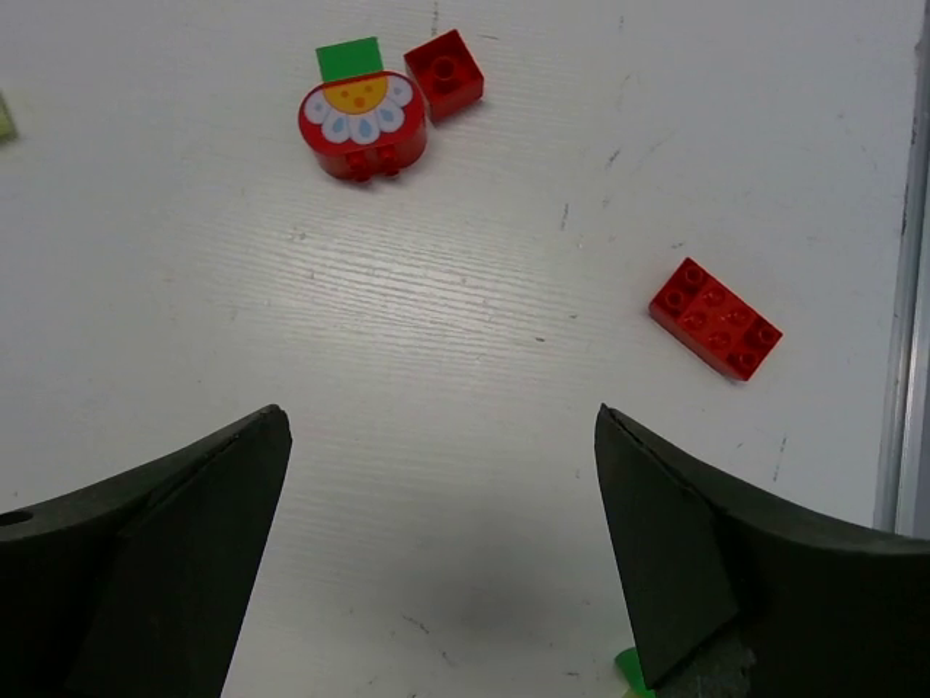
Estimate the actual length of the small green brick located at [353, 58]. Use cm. 3 cm
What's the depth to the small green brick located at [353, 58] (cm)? 28 cm
